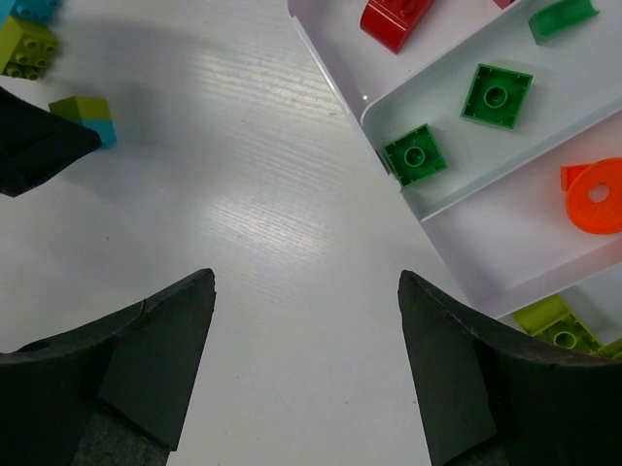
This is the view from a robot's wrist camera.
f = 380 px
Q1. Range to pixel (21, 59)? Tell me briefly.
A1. The camera sees pixel (21, 59) at a depth of 32.5cm.

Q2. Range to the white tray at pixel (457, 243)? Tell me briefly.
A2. The camera sees the white tray at pixel (457, 243) at a depth of 27.4cm.

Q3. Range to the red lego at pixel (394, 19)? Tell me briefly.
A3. The camera sees the red lego at pixel (394, 19) at a depth of 24.1cm.

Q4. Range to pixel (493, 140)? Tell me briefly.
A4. The camera sees pixel (493, 140) at a depth of 25.2cm.

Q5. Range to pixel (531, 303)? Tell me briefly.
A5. The camera sees pixel (531, 303) at a depth of 24.2cm.

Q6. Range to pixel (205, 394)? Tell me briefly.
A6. The camera sees pixel (205, 394) at a depth of 37.8cm.

